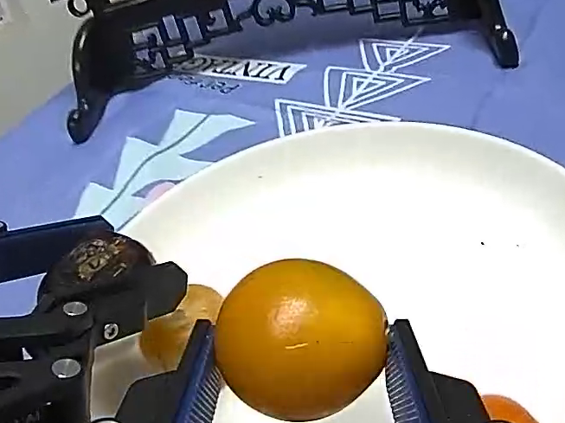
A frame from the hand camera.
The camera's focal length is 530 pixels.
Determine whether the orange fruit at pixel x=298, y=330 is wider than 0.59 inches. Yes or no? yes
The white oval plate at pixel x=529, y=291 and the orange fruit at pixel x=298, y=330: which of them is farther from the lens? The more distant is the white oval plate.
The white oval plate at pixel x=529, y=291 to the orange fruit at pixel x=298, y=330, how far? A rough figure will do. Estimated: 6 inches.
